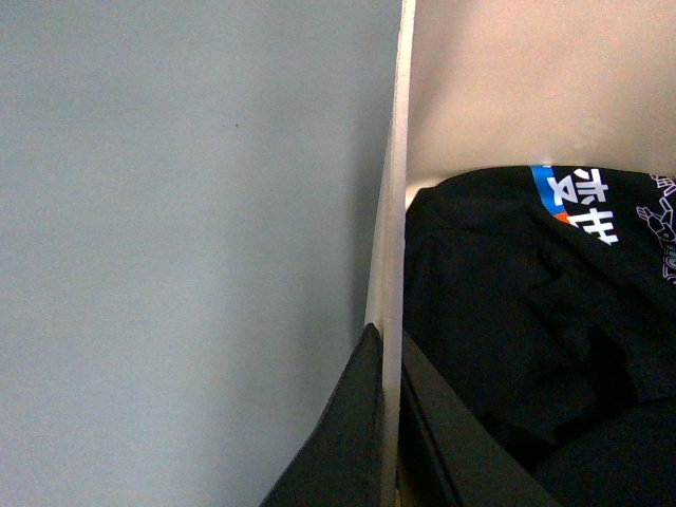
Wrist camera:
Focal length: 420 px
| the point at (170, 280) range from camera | 0.385 m |
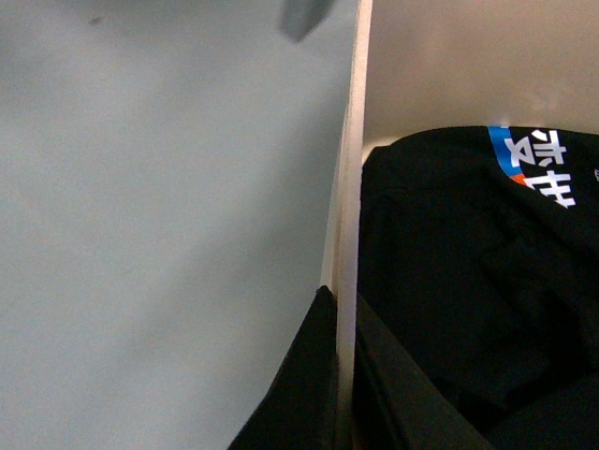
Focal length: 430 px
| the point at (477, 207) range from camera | 0.283 m |
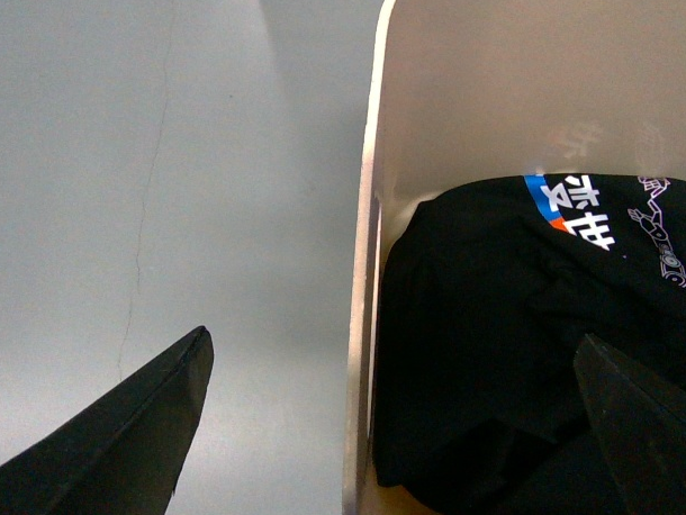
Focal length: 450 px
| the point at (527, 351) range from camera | 0.286 m |
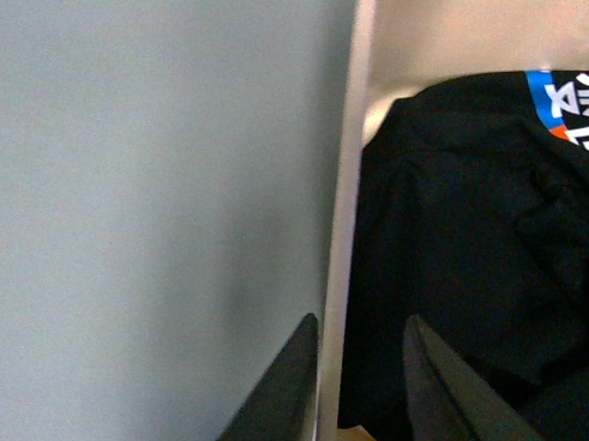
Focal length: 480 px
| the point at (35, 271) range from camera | 0.310 m |
